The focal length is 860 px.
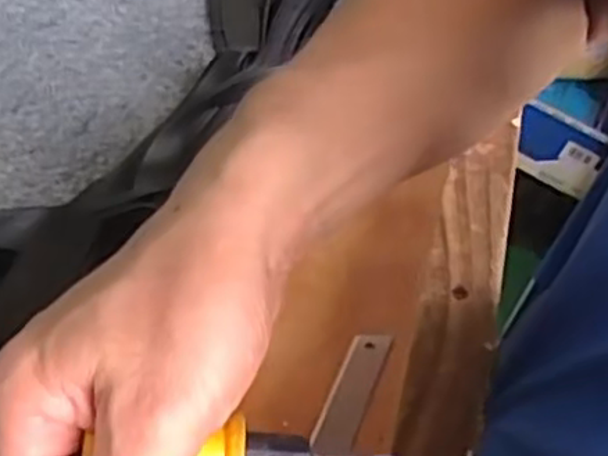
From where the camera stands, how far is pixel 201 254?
241 mm

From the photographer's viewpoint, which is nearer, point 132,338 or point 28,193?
point 132,338

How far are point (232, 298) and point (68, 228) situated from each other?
171 mm

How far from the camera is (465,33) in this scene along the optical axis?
0.316 metres

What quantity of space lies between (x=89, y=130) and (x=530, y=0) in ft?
0.837

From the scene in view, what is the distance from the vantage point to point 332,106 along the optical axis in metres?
0.281

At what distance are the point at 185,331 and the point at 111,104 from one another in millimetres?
303

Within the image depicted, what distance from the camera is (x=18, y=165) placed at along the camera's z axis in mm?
455

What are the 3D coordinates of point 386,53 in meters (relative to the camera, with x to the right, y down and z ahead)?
(0.028, -0.060, 0.297)

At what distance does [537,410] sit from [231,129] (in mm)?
145

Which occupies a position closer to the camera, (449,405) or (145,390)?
(145,390)

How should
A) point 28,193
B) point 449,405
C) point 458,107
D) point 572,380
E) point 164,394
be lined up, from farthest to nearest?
point 28,193 > point 449,405 > point 458,107 > point 572,380 > point 164,394

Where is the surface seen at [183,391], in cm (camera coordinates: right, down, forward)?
(-3.2, 4.3, 22.7)

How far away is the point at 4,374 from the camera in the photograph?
0.799 feet

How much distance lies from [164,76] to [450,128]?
0.251 meters

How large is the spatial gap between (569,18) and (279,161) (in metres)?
0.162

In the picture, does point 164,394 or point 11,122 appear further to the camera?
point 11,122

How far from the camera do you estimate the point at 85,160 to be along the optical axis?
46.1 cm

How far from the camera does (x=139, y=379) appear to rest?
0.226m

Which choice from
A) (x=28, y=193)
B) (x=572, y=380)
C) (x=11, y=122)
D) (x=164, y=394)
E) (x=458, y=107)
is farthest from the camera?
(x=11, y=122)

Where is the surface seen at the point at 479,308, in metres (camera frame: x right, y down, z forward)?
(0.083, 0.038, 0.417)

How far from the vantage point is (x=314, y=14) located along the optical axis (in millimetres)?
550

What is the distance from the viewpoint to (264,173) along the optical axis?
0.841ft
